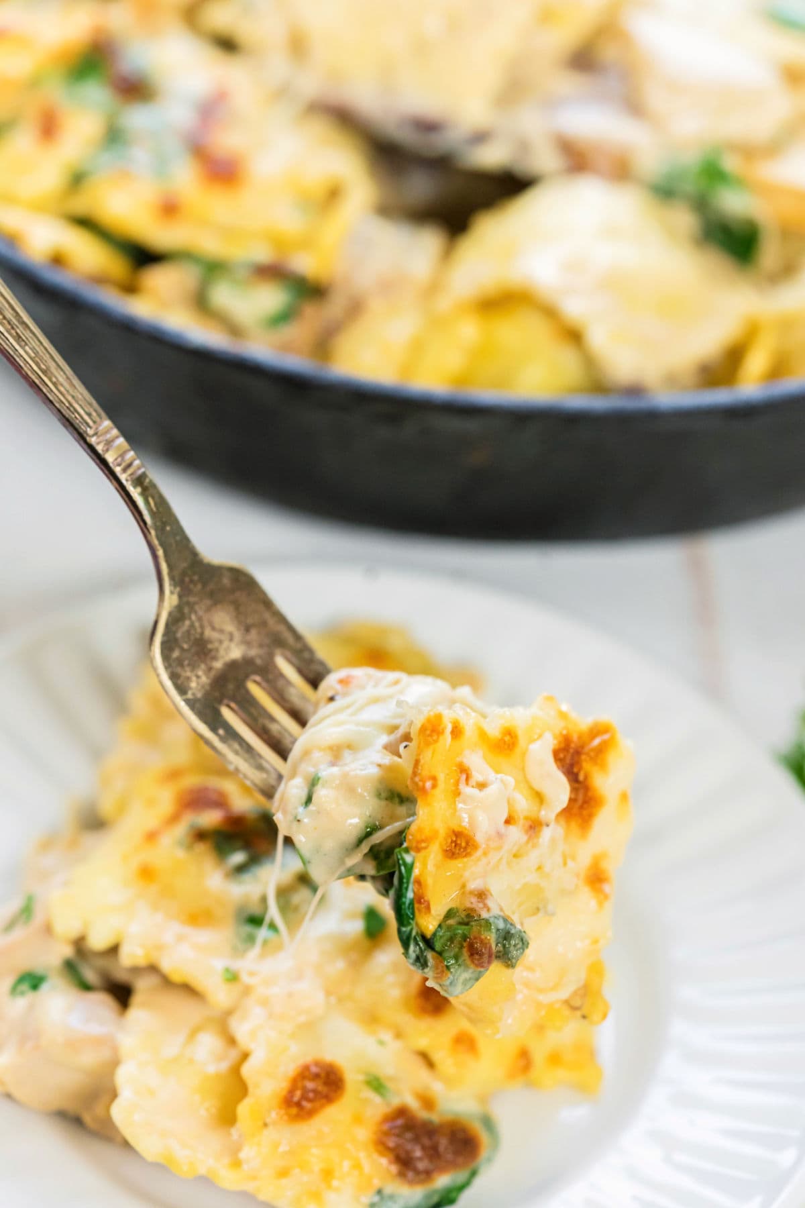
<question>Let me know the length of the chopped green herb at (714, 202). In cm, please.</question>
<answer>Around 3.2 cm, longest side.</answer>
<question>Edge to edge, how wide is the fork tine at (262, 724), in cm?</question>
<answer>My estimate is 0.4 cm.</answer>
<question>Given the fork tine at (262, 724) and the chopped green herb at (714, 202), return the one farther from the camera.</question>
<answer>The chopped green herb is deeper.</answer>
